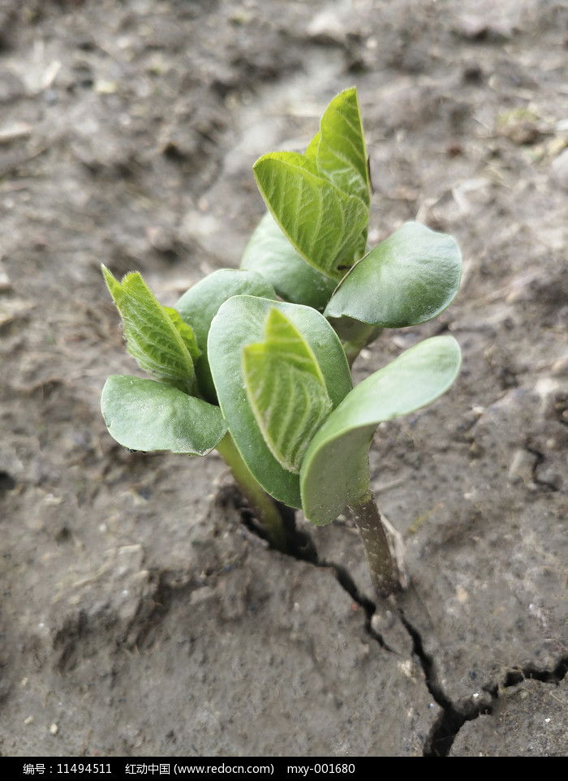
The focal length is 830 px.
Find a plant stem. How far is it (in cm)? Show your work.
Location: (254, 495)
Endpoints: (223, 438), (286, 551)
Span in pixels = √((286 − 223)² + (551 − 438)²) = 129 px
Real span ≈ 1.4 cm
Depth = focal length × real span / span in pixels = 830 × 1.4 / 129 = 9.0 cm
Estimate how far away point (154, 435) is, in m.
0.07
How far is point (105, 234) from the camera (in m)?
0.12
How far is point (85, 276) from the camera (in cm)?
11.5
